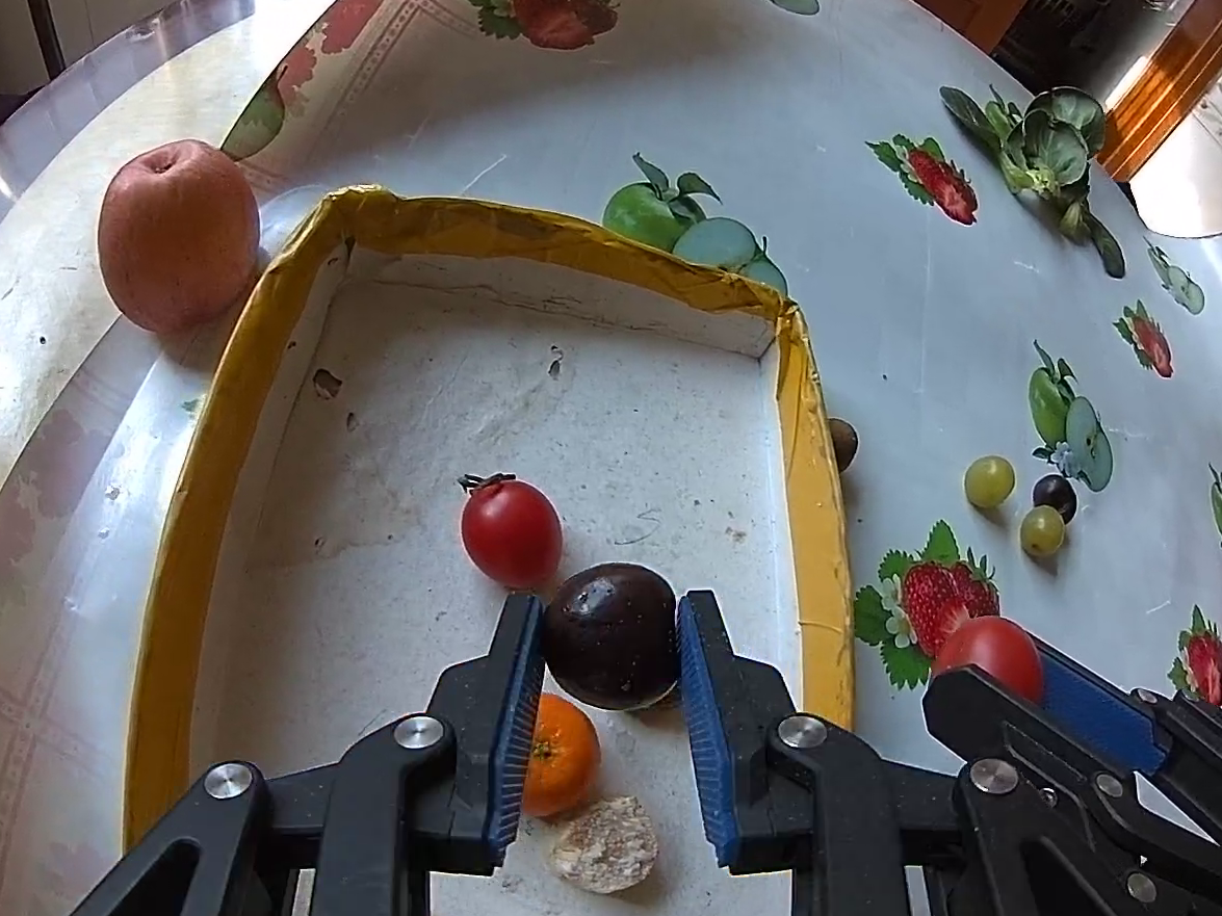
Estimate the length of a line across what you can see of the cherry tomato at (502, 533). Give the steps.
Real size ~ 3.1 cm
Edge pixels: (460, 533), (563, 533)
Size in the image = 563 - 460 = 103 px
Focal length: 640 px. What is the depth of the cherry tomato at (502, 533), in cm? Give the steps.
Distance = focal length * real size / size in the image = 640 * 3.1 / 103 = 19.3 cm
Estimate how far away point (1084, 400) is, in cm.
32.0
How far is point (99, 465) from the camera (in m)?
0.180
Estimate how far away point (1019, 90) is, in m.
0.407
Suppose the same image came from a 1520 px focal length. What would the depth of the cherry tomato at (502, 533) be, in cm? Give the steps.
Distance = focal length * real size / size in the image = 1520 * 3.1 / 103 = 45.7 cm
